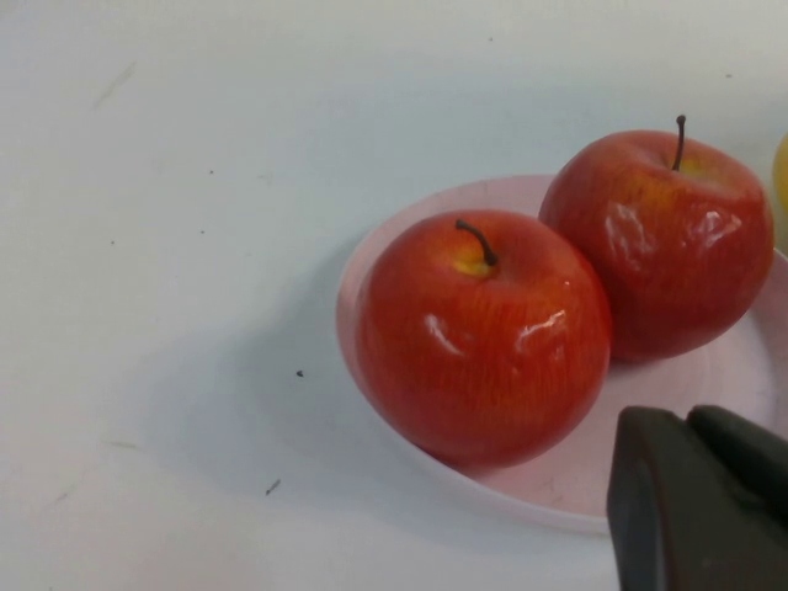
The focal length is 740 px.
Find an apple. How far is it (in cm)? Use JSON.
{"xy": [483, 320], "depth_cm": 20.2}
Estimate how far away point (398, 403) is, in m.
0.220
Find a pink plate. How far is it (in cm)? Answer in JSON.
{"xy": [736, 372], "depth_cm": 27.9}
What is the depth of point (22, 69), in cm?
48.3
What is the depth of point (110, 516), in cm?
24.1
